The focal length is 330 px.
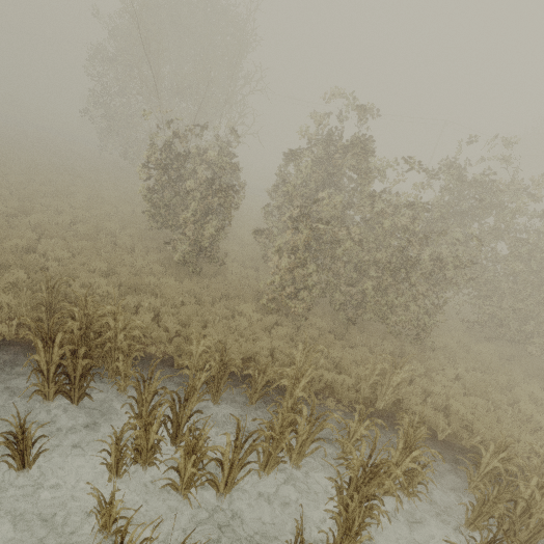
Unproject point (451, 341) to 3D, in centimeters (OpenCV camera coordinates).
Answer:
(609, 235, 1149)

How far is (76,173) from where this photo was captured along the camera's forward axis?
21.2 meters

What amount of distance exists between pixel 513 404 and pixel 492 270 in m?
5.21

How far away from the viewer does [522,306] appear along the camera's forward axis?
1201cm

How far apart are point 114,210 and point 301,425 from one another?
14.7 m

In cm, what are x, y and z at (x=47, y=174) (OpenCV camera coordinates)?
(-1302, -561, 1886)

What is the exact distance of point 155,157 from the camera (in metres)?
11.4

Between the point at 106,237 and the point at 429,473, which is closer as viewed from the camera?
the point at 429,473

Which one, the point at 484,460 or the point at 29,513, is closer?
the point at 29,513

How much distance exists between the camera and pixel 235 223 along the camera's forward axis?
20.1m

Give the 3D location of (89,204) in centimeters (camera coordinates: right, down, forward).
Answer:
(-888, -331, 1593)

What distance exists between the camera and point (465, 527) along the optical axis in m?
6.01

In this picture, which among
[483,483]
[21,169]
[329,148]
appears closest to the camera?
[483,483]

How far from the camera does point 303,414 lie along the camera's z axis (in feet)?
18.8

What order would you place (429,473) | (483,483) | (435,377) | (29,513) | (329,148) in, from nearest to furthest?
(29,513), (483,483), (429,473), (435,377), (329,148)

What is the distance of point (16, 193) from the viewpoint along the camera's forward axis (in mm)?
14942

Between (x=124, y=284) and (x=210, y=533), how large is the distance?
683cm

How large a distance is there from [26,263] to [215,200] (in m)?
5.74

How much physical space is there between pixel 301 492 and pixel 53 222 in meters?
13.0

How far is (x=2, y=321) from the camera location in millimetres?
7586

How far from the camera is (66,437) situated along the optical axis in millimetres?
5700

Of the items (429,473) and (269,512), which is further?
(429,473)

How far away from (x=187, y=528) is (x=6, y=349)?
530 centimetres
